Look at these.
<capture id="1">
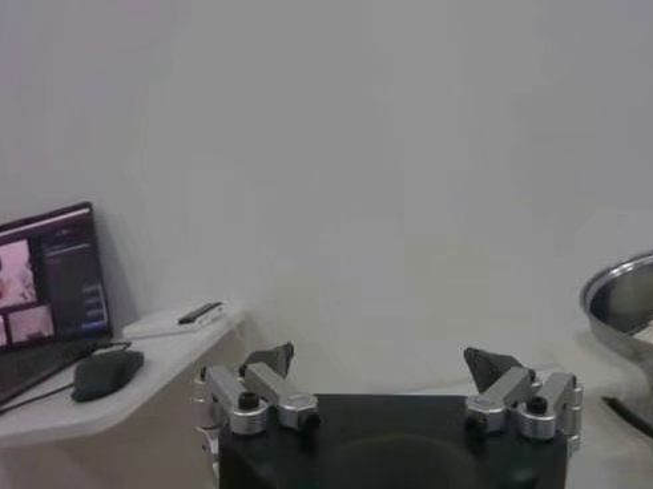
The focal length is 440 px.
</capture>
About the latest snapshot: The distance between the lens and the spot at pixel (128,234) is thirty-three inches.
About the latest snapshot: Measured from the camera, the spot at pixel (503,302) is twenty-seven inches away.
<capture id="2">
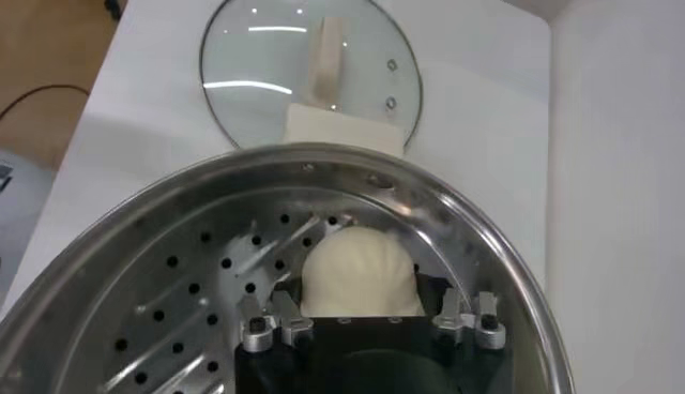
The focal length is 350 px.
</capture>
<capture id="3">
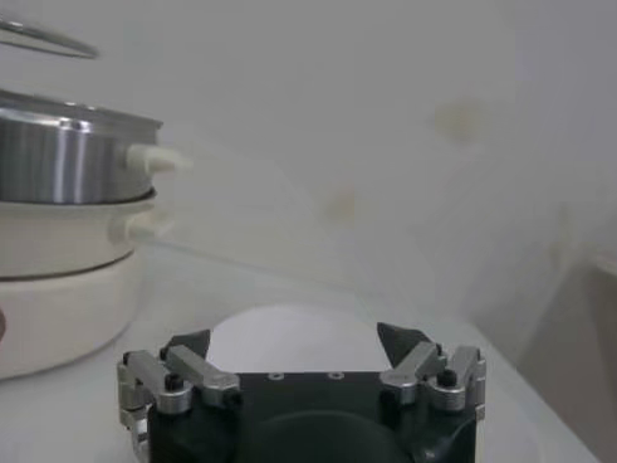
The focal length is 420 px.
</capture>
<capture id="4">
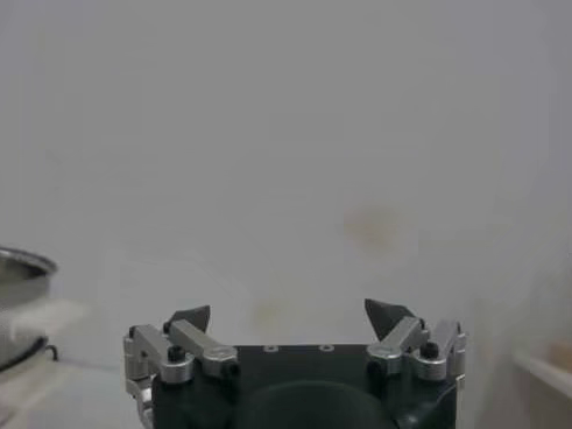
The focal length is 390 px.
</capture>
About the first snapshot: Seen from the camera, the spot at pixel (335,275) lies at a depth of twenty-nine inches.
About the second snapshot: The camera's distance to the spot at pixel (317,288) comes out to nine inches.
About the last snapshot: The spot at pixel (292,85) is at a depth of twenty-seven inches.
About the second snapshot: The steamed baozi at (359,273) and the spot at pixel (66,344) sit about six inches from each other.
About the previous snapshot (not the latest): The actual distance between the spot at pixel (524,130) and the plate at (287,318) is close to twenty inches.
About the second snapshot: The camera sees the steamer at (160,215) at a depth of nine inches.
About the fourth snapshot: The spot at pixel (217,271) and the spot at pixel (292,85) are fourteen inches apart.
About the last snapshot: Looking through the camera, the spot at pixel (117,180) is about twenty-seven inches away.
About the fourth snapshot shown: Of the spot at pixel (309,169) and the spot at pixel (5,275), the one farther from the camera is the spot at pixel (309,169).
